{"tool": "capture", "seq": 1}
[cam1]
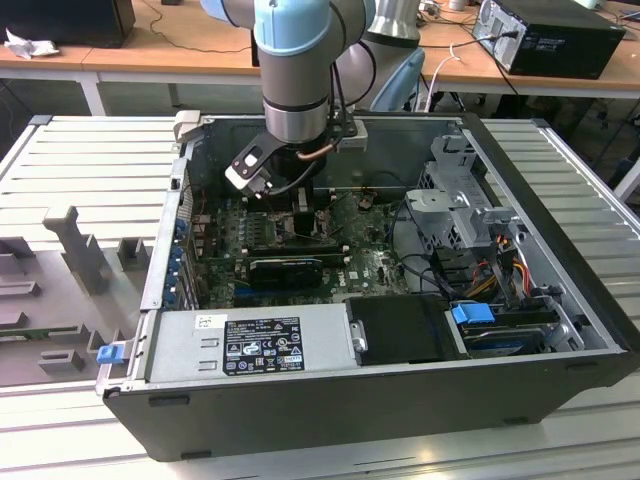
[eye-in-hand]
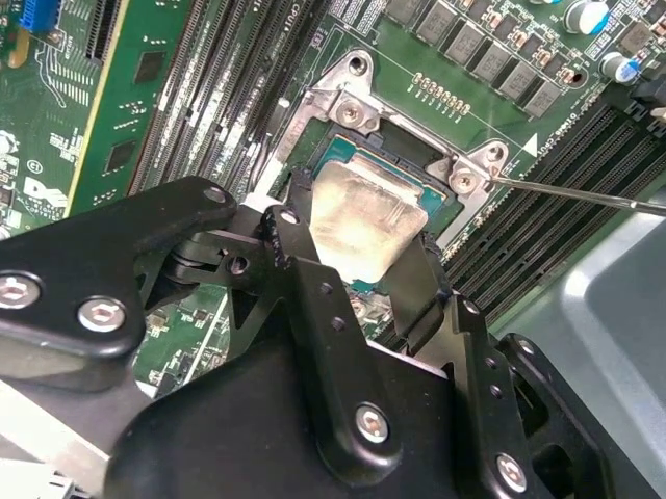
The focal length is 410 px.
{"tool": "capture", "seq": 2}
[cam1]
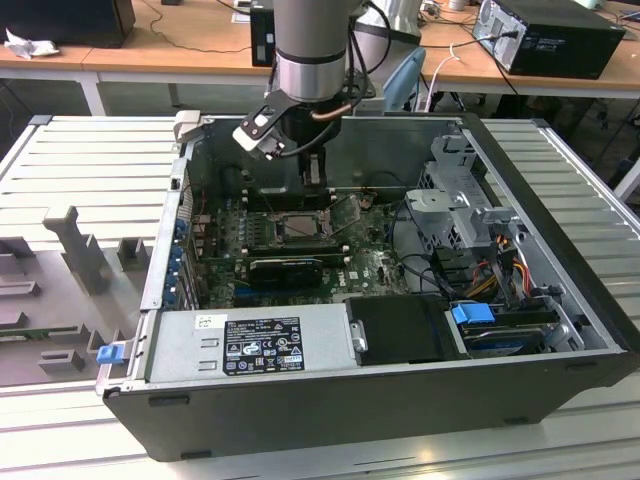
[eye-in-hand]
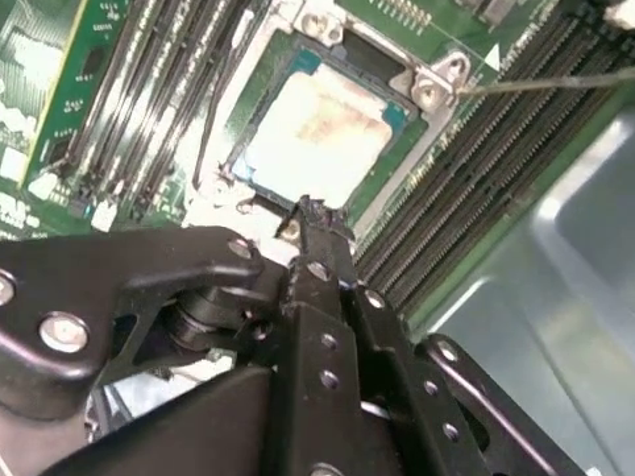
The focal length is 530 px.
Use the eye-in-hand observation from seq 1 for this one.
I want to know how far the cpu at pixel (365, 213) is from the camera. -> about 0.144 m
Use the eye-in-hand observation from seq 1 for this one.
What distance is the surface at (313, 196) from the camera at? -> about 0.142 m
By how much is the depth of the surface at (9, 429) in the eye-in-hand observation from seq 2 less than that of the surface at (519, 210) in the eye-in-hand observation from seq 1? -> 0.095 m
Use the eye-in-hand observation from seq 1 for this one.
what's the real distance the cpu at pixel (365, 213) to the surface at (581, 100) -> about 0.078 m
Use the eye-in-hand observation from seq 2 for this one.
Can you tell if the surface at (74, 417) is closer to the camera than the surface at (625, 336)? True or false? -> true
